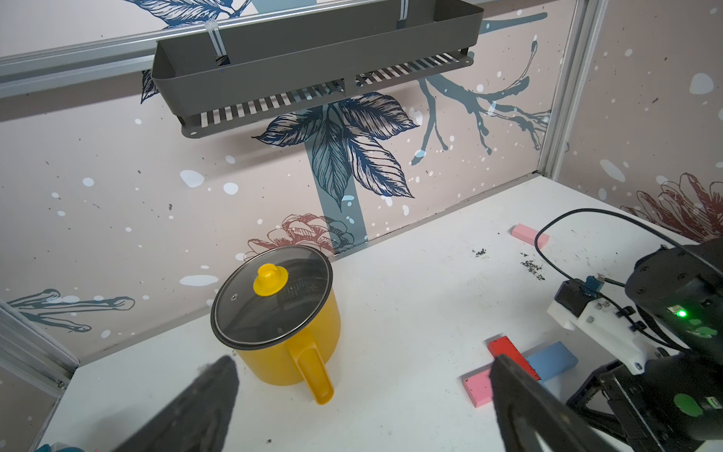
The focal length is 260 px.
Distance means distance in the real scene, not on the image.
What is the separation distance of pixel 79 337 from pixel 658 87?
1.188m

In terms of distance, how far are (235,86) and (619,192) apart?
32.63 inches

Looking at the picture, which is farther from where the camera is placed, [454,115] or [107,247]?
[454,115]

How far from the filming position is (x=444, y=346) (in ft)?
1.318

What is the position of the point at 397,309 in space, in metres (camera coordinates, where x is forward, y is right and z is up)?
(0.463, 0.064, -0.138)

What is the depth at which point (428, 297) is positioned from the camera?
0.472m

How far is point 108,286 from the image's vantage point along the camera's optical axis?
1.543 feet

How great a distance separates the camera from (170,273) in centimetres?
50.3

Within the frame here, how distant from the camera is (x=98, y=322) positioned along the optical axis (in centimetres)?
49.1

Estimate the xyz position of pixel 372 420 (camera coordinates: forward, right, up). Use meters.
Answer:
(0.344, 0.014, -0.237)

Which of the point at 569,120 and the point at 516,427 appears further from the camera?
the point at 569,120

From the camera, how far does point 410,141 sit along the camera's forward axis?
1.876ft

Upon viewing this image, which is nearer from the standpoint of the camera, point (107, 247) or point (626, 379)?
point (626, 379)

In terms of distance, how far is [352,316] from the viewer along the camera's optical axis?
46.6cm

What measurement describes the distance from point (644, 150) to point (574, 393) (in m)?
0.523

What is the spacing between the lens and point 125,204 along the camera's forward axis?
42.2 centimetres

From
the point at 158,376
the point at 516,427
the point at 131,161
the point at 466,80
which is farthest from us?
the point at 466,80

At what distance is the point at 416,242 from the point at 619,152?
50.4 centimetres

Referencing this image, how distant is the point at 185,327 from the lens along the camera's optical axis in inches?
19.86

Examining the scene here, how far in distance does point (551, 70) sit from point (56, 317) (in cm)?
112.4

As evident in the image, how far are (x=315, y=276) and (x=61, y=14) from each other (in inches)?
16.92

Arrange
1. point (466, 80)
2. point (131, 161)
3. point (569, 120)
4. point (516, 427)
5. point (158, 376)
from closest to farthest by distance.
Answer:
point (516, 427) → point (131, 161) → point (158, 376) → point (466, 80) → point (569, 120)

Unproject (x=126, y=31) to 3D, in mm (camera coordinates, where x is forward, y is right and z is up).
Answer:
(332, -308, 238)
